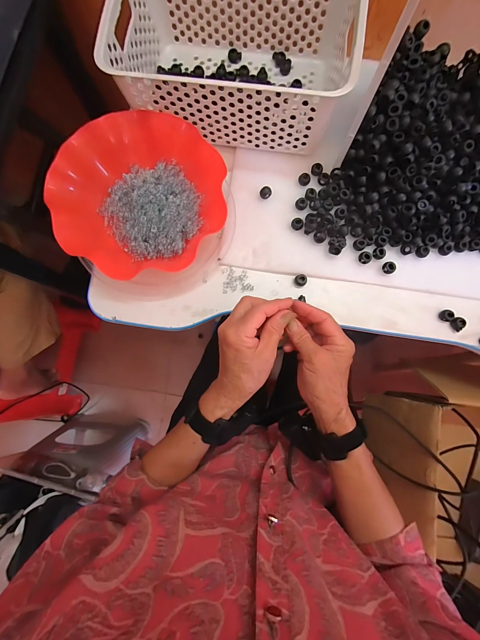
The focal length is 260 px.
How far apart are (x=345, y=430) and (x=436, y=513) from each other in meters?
0.25

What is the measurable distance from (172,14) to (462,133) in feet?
1.48

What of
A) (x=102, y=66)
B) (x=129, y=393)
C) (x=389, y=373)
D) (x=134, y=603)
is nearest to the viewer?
(x=134, y=603)

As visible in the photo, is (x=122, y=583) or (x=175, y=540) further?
(x=175, y=540)

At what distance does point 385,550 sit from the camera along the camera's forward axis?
0.961 ft

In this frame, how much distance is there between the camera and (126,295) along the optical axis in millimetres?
383

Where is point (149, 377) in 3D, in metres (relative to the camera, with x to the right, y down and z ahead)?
(-0.373, 0.238, 1.085)

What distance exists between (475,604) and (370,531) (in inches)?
15.72

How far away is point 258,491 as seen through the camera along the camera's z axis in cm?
30.7

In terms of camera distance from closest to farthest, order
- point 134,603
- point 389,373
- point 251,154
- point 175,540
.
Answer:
point 134,603, point 175,540, point 251,154, point 389,373

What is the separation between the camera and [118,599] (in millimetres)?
183

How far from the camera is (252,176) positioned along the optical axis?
401 millimetres

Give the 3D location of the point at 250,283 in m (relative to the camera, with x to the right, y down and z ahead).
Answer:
(0.016, -0.054, 0.391)

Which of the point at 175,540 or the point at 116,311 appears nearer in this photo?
the point at 175,540

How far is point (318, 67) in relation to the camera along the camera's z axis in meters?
0.43

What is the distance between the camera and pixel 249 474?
0.35m

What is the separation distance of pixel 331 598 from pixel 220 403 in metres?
0.18

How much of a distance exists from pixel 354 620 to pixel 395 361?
859 mm

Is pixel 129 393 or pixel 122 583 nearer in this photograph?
pixel 122 583

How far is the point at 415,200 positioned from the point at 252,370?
1.062 feet

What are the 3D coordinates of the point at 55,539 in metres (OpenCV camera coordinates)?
(-0.180, 0.215, 0.259)

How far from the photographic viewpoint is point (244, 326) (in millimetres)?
291

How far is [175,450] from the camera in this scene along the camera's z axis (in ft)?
1.03
